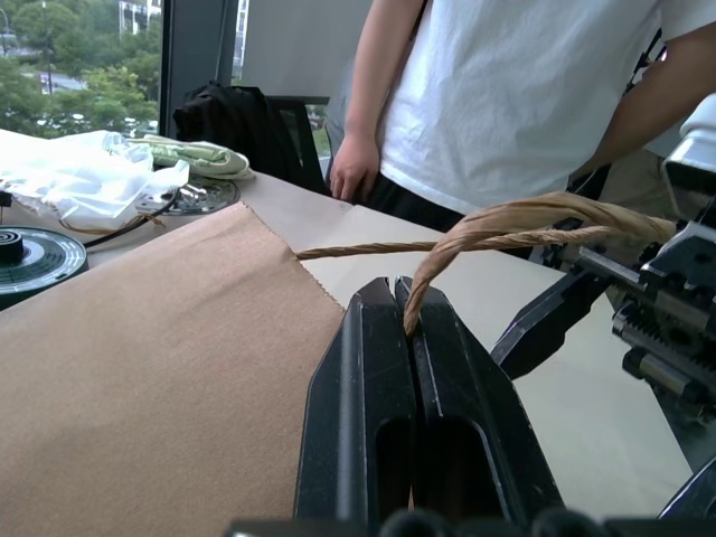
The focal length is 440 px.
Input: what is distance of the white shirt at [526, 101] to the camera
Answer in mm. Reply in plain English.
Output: The white shirt at [526, 101] has a depth from the camera of 662 mm.
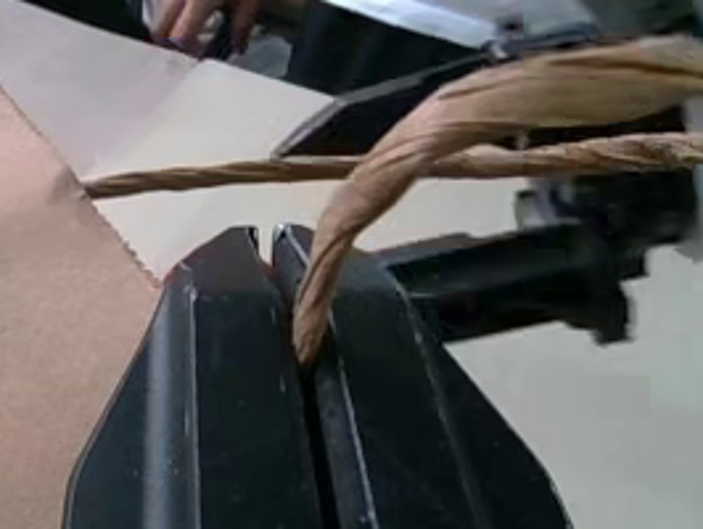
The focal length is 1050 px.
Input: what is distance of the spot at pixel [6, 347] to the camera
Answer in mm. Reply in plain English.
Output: The spot at pixel [6, 347] has a depth from the camera of 125 mm.
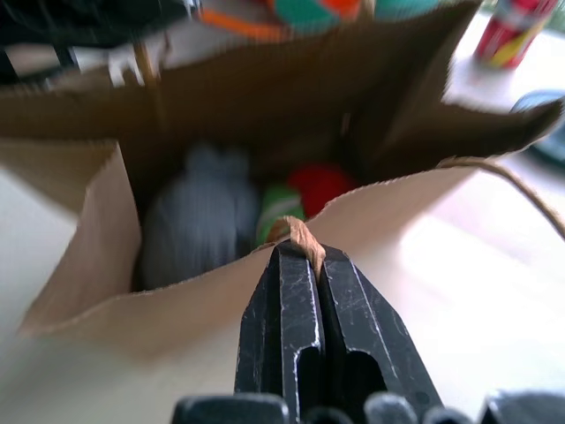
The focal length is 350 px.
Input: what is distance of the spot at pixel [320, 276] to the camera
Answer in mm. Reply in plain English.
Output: The spot at pixel [320, 276] has a depth from the camera of 74 mm.
